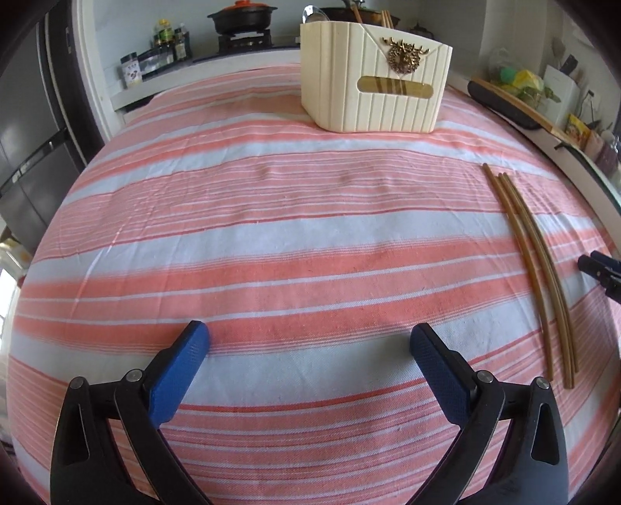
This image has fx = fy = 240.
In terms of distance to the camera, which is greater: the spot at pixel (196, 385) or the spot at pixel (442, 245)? spot at pixel (442, 245)
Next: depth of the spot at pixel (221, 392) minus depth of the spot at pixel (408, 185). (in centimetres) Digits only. -8.6
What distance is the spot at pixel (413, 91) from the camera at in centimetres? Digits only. 20.0
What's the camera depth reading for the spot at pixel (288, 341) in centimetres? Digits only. 10.9
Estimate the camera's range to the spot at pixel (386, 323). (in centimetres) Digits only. 11.4
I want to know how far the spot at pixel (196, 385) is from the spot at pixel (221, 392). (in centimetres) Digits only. 1.3
